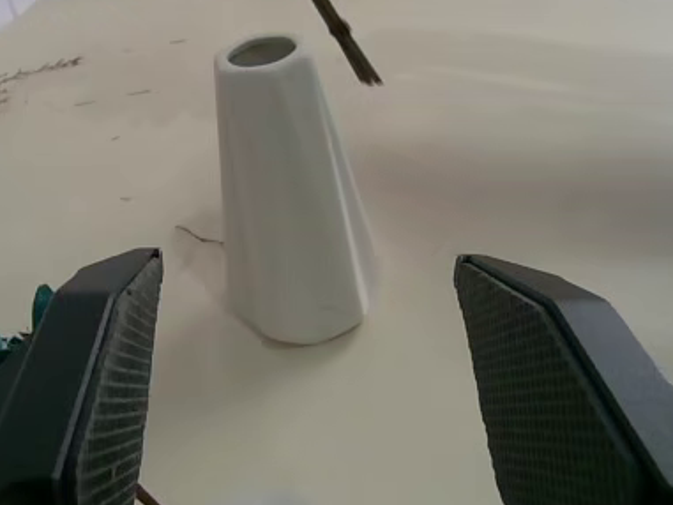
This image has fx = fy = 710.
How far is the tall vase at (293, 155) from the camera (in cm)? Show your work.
True size ≈ 13.8 cm
Opposite edges: (287, 38), (305, 343)
Apparent size = √((305 − 287)² + (343 − 38)²) = 306 px
Distance from the camera = focal length × true size ÷ apparent size = 710 × 13.8 ÷ 306 = 32.0 cm
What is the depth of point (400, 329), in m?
0.337
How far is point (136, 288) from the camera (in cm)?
8.7
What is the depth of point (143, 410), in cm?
8.7
